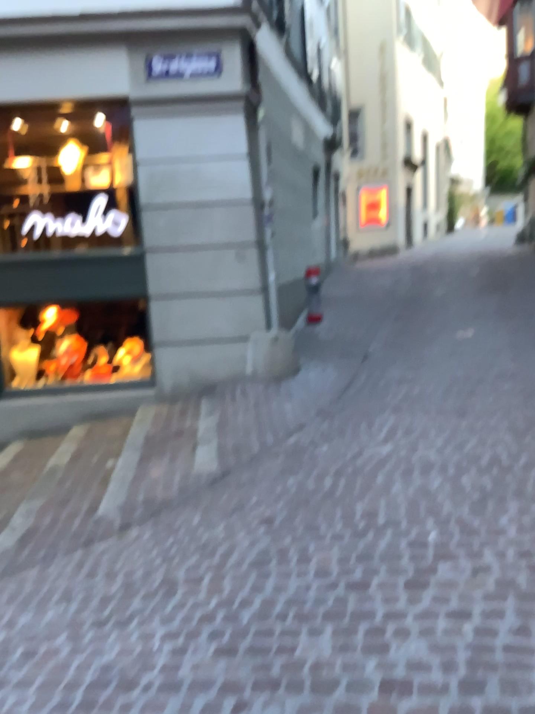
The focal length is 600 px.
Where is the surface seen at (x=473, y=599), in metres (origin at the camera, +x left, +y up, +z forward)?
(-0.79, -0.95, 2.28)

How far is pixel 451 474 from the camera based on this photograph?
11.6 ft

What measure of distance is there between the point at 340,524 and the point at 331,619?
84cm

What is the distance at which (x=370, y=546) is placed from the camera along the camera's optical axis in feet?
9.26

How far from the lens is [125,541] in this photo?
343 cm

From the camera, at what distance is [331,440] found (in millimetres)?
4445

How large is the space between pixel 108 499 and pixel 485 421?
8.84 feet

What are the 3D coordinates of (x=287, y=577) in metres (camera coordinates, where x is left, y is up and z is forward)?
(-0.09, -1.01, 2.67)

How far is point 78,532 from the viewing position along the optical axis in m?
3.69

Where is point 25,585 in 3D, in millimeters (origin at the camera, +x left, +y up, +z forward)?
(1253, -1228, 3119)

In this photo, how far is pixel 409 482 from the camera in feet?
11.5

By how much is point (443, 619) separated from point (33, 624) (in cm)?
177

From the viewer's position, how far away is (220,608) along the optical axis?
2.53 m

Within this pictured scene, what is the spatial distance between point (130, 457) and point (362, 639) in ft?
9.76

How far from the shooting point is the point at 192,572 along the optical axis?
2895mm

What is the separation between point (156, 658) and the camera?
226 cm
